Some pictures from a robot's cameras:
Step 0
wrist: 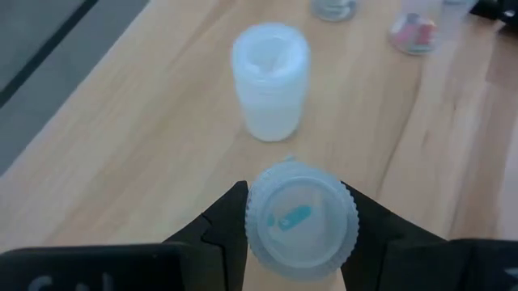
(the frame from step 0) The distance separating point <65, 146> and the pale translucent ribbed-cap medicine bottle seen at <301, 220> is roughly 14.9 centimetres.
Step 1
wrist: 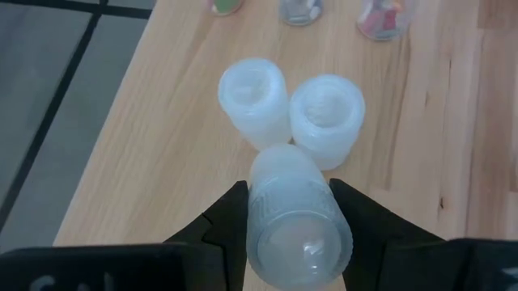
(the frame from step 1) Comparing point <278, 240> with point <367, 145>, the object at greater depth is point <367, 145>.
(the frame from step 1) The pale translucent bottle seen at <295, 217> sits 7.4 centimetres from the camera.
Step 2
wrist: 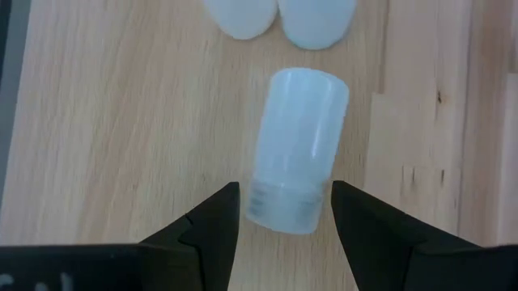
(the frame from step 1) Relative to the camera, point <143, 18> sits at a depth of 147.7 centimetres.
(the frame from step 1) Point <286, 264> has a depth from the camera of 7.7 centimetres.
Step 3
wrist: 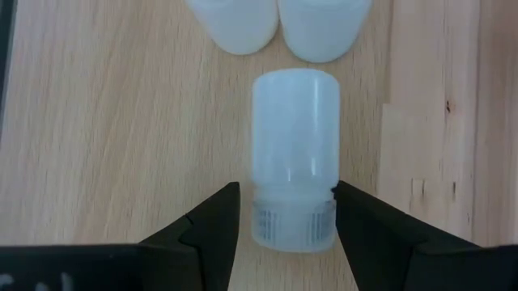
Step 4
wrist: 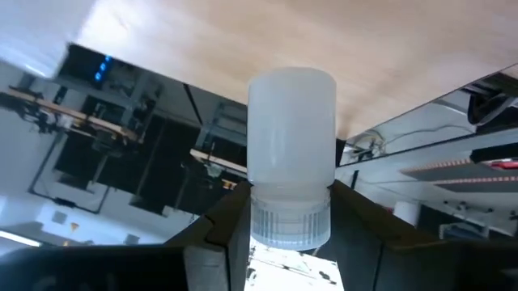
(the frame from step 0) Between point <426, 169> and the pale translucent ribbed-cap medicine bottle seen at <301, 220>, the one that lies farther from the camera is point <426, 169>.
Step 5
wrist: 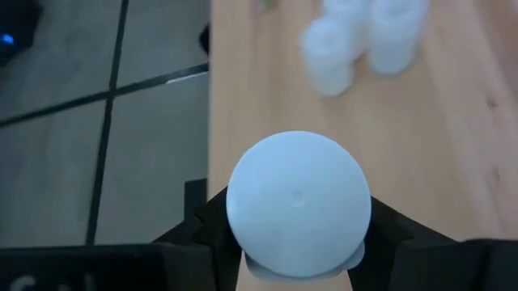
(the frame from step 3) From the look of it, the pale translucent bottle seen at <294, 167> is 9.1 centimetres from the camera.
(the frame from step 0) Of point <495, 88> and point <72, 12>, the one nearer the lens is point <495, 88>.
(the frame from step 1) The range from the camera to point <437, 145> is 28.5 centimetres.
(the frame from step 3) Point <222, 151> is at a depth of 11.8 centimetres.
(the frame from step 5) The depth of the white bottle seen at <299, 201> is 7.3 centimetres.
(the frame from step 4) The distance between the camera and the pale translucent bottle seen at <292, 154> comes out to 10.4 centimetres.
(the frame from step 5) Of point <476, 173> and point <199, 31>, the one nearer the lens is point <476, 173>.
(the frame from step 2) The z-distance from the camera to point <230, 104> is 12.8 centimetres.
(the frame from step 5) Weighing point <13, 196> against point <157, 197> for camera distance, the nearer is point <157, 197>.
